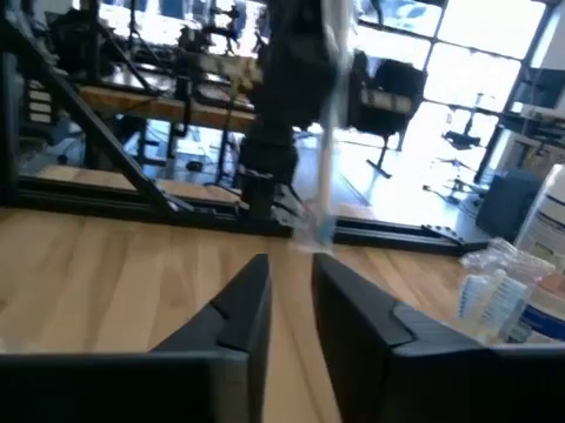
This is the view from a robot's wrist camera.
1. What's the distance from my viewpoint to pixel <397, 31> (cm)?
430.6cm
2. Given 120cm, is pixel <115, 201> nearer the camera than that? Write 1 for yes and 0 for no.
1
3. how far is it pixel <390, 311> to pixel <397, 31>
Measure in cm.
486.1cm
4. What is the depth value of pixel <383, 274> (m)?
0.559m
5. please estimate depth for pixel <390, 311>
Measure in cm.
7.2cm
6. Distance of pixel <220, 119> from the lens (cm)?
148.5cm
